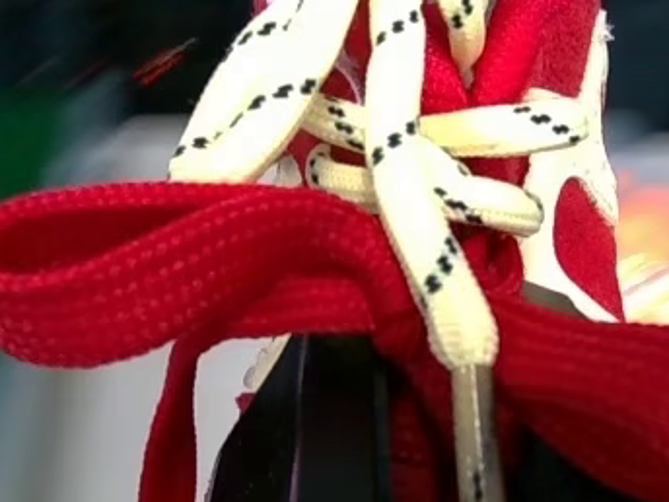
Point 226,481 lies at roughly 0.062 meters from the camera.
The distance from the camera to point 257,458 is 0.064 meters.
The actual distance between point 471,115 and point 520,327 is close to 0.024 meters.
